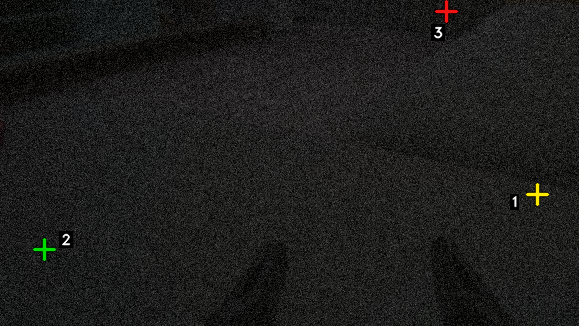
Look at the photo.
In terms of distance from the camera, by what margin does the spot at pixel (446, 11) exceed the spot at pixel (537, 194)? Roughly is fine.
Around 297 cm.
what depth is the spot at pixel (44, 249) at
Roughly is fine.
Around 21 cm.
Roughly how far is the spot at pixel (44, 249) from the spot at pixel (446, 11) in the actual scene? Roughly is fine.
Around 363 cm.
